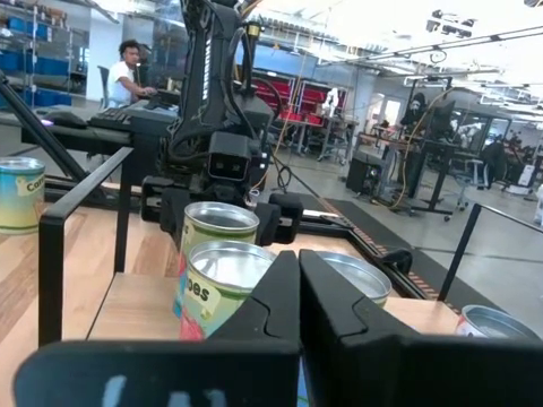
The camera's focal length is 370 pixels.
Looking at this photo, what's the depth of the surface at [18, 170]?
494 mm
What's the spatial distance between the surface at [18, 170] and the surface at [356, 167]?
4398 mm
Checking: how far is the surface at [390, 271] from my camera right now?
632 mm
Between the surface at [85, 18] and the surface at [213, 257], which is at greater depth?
the surface at [85, 18]
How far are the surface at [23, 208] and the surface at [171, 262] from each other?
227 mm
